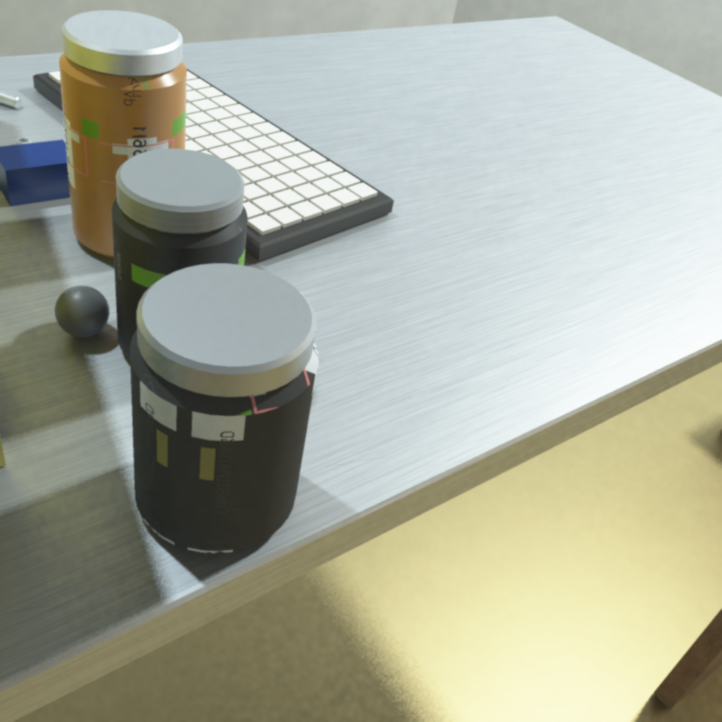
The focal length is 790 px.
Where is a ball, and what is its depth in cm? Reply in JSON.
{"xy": [81, 311], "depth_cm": 42.6}
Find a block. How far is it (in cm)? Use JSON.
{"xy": [34, 172], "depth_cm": 52.7}
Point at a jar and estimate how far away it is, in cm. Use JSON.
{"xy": [220, 404], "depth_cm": 29.1}
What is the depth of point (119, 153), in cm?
45.4
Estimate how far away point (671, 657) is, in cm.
124.0
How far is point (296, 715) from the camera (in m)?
1.075
